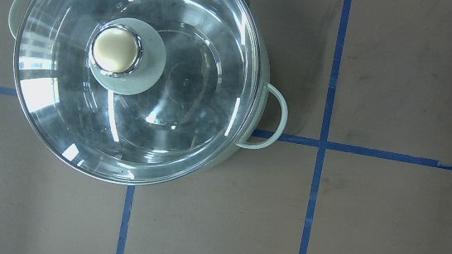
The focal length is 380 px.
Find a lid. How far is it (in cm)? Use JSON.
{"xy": [190, 110], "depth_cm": 45.2}
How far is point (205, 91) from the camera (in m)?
0.453
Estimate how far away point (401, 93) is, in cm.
50.1
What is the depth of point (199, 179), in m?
0.513
